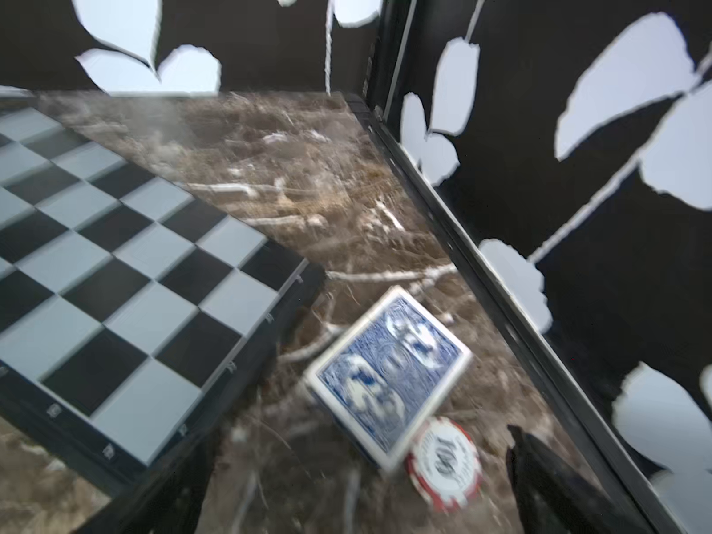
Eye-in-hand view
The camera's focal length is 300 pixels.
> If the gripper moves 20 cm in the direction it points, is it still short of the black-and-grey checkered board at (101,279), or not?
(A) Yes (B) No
B
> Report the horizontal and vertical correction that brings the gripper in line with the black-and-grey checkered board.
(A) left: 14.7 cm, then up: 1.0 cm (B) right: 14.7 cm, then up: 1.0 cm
A
